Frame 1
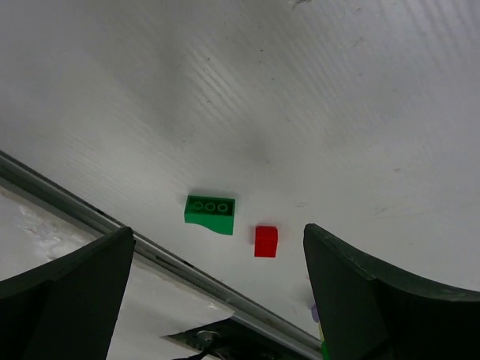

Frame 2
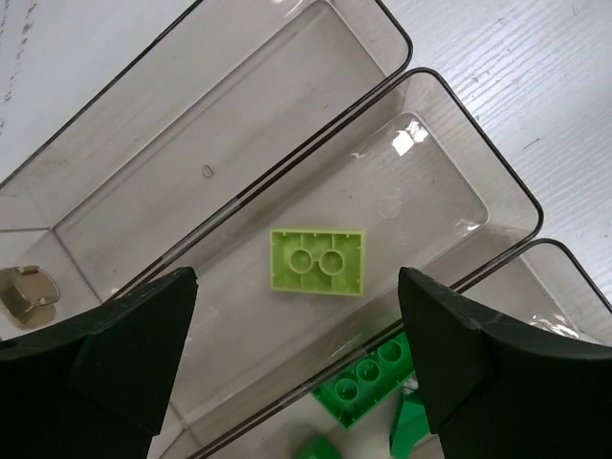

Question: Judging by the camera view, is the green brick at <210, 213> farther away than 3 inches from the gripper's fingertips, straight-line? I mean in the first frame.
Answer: nope

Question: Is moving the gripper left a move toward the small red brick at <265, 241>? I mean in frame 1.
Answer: nope

